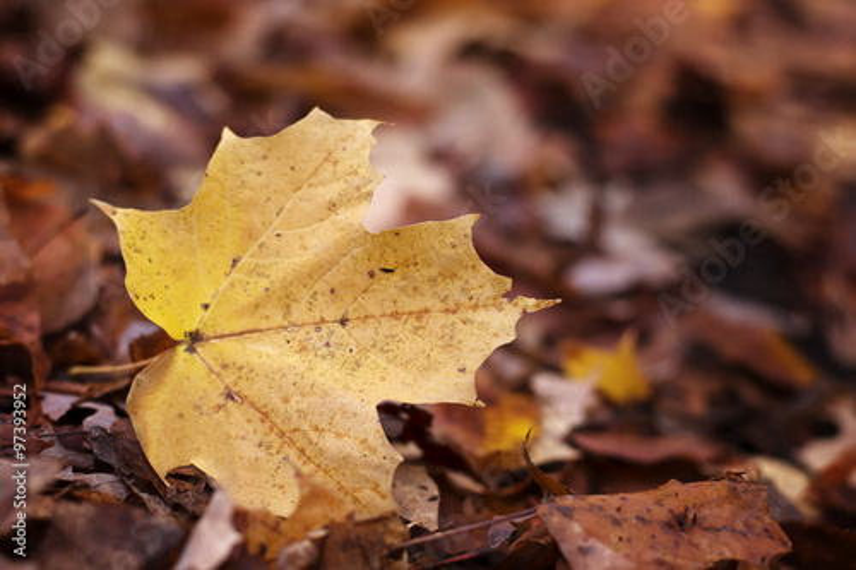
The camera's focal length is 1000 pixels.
[INFO] the maple leaf at column 300, row 319 width estimate: 5 inches
[INFO] the maple leaf at column 300, row 319 camera range: 11 inches
[INFO] depth of the small stick at column 466, row 528: 10 inches
